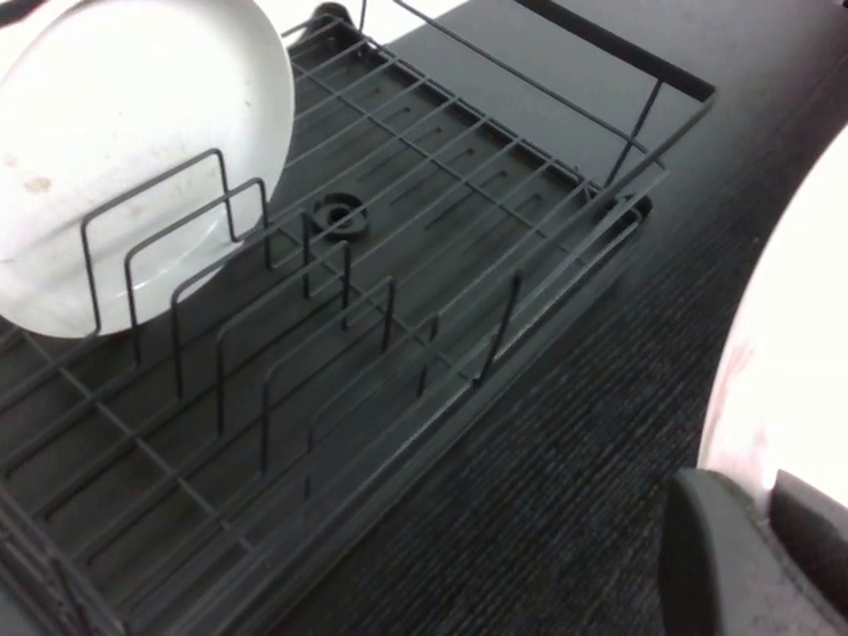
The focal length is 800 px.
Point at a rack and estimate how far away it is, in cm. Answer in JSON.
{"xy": [199, 457], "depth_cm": 42.5}
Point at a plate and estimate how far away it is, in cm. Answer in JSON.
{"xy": [122, 89], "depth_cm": 40.0}
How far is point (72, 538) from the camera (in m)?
0.387
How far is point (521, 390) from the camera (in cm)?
48.8
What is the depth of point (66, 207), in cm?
39.4
